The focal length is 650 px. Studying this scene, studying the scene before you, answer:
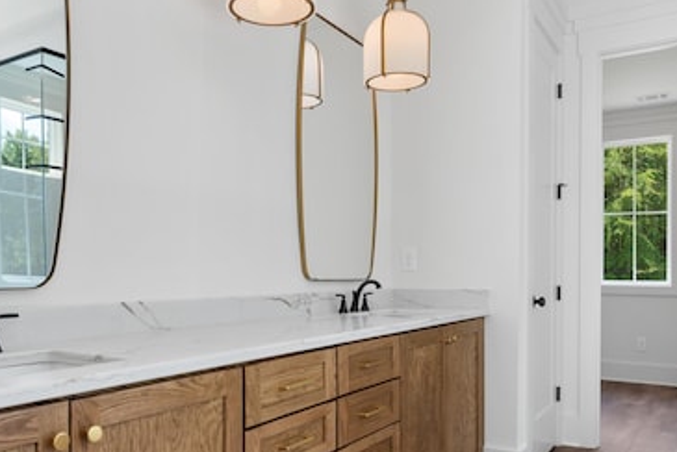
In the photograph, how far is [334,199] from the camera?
3.01 m

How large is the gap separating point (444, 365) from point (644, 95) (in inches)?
162

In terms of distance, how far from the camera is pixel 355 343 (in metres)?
2.05

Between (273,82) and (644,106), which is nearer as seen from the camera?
(273,82)

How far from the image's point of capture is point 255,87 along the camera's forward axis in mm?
2518

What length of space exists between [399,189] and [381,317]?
1034mm

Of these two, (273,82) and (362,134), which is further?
(362,134)

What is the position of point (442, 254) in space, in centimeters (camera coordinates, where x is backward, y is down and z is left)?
(-338, 15, -53)

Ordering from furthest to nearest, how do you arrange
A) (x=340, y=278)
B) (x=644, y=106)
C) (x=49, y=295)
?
1. (x=644, y=106)
2. (x=340, y=278)
3. (x=49, y=295)

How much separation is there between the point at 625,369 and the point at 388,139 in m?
3.91

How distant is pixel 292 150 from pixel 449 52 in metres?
1.19

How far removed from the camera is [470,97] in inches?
132

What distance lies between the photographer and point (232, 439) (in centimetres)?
153

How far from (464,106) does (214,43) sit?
4.95ft

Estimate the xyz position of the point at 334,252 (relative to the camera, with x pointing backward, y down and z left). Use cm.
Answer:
(-298, 12, 2)

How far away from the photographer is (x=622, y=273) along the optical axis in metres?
6.27

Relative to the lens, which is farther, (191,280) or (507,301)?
(507,301)

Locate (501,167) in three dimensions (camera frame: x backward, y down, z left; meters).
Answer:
(-3.24, -0.28, -0.79)

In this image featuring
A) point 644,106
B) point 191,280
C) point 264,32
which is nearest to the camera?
point 191,280

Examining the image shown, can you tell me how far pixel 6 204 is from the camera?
158cm

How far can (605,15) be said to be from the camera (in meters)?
3.95

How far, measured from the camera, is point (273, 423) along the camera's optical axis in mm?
1661

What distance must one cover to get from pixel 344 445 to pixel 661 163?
524 centimetres
